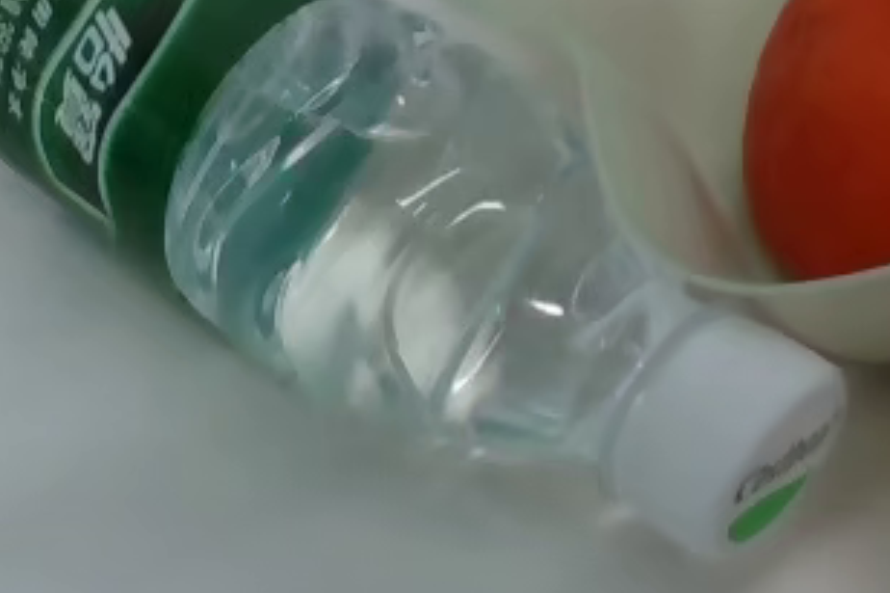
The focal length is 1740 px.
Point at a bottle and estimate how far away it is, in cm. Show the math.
Pixel: (365, 195)
Opposite edges: (280, 373), (447, 30)
Size in the image = √((447 - 280)² + (373 - 30)²) = 381 px
Physical size ≈ 5.9 cm
Distance = focal length · physical size / size in the image = 1740 · 5.9 / 381 = 26.9 cm
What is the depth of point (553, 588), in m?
0.273
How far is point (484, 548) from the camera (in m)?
0.279
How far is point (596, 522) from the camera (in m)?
0.280
